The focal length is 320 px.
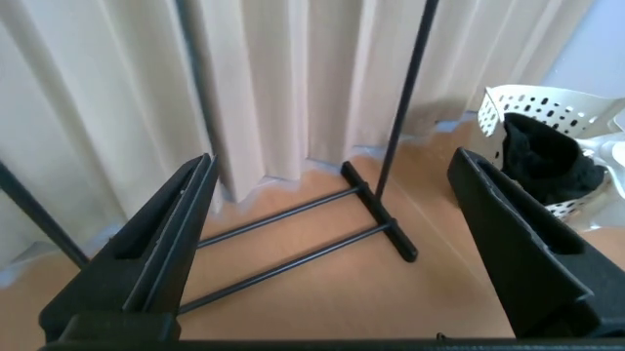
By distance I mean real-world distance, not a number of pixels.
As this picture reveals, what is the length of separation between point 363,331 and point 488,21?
1.01m

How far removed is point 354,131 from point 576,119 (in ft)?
2.25

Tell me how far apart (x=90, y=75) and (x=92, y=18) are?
10.4cm

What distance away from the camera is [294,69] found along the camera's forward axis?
2.612 ft

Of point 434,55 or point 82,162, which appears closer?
point 82,162

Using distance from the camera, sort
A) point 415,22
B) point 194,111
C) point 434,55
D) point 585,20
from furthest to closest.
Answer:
point 585,20
point 434,55
point 415,22
point 194,111

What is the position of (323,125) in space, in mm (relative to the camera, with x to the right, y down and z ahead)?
(48, -168, 1043)

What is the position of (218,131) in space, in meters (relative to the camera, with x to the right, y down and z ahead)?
(-0.226, -0.114, 0.796)

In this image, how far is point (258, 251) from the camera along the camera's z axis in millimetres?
941

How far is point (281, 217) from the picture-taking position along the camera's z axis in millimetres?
1017

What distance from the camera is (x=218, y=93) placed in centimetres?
72.1

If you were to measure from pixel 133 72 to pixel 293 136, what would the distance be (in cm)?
43.6

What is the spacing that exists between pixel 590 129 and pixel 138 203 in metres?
1.33

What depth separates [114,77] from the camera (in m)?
0.66

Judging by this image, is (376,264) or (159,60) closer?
(159,60)

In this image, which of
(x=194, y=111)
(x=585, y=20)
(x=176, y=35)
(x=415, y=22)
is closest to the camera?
(x=176, y=35)

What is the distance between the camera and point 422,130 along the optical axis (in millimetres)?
1248

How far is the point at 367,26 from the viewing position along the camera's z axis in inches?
33.55

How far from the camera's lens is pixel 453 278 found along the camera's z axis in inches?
35.24

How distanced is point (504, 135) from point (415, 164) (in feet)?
1.46

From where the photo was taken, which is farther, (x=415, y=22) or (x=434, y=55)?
(x=434, y=55)

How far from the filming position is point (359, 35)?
2.655ft

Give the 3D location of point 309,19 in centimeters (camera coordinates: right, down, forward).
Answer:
(0.0, -39.9, 80.5)
